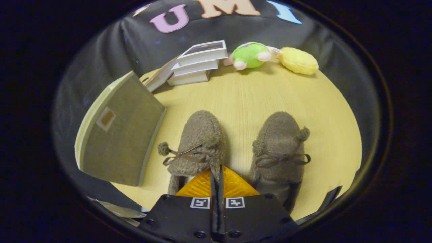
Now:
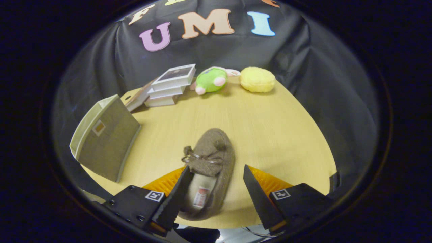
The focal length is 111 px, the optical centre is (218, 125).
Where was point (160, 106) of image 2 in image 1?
[189, 83]
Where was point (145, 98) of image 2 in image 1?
[169, 75]
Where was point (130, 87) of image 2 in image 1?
[148, 70]
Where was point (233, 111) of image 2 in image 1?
[283, 92]
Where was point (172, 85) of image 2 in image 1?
[204, 59]
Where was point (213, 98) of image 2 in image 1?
[255, 75]
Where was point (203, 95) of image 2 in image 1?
[241, 71]
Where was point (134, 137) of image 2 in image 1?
[158, 123]
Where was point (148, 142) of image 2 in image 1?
[179, 129]
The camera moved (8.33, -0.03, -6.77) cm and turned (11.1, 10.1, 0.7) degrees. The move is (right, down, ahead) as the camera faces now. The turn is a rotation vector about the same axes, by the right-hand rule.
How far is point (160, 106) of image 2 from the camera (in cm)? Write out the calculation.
In image 1: (189, 83)
Lens distortion: too large to triangulate
Estimated depth ≈ 43.9 cm
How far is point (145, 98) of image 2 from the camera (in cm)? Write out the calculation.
In image 1: (169, 75)
Lens distortion: too large to triangulate
Estimated depth ≈ 42.2 cm
